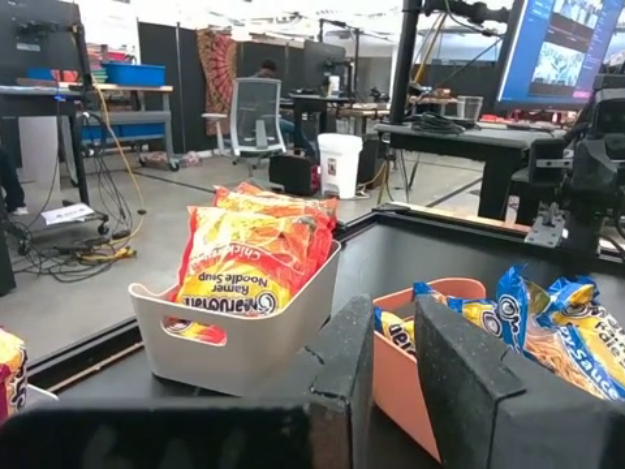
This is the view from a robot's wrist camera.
From the camera's viewpoint, the farther of the point at x=251, y=117 and the point at x=26, y=231 is the point at x=251, y=117.
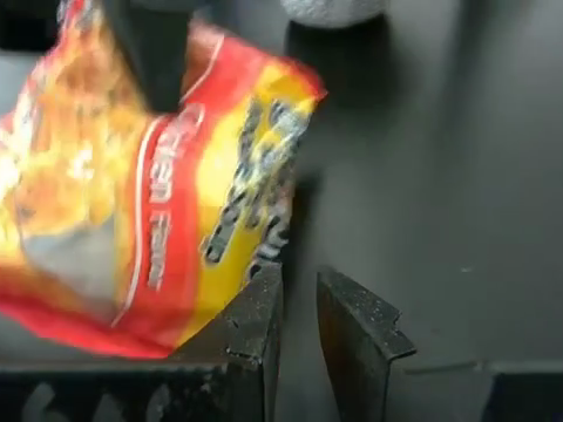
From the camera's viewpoint, the farther of the point at x=324, y=383 and the point at x=236, y=29 is the point at x=236, y=29.
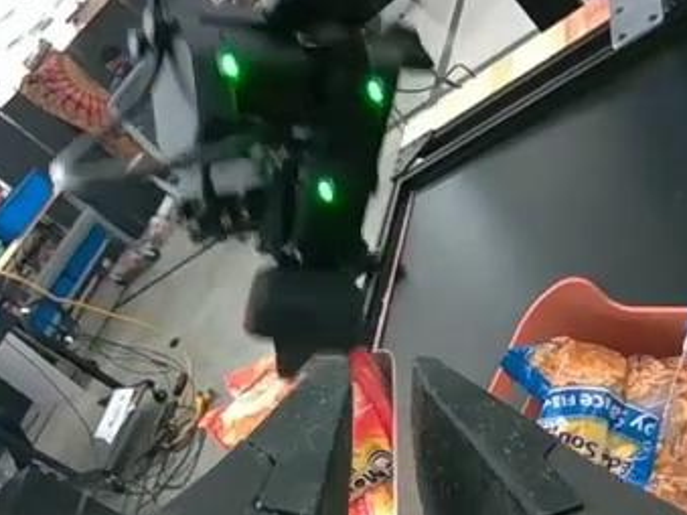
From the camera's viewpoint, the farther of the point at x=400, y=266 and the point at x=525, y=282 is the point at x=400, y=266.
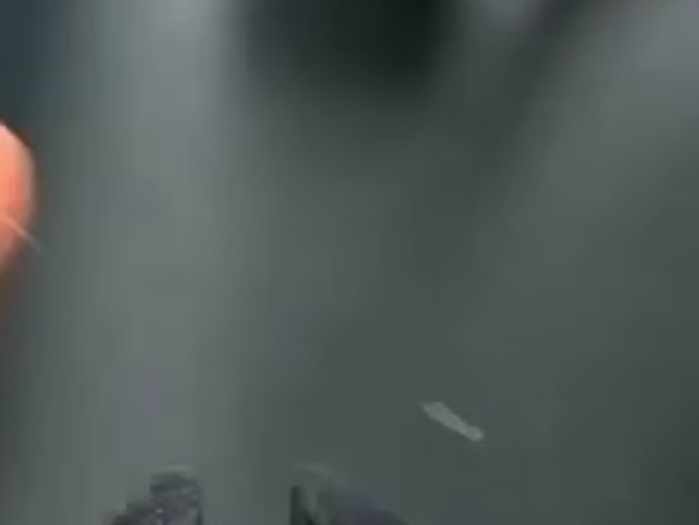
From the camera's viewpoint, the farther of the point at x=31, y=514 and the point at x=451, y=433 is the point at x=451, y=433.
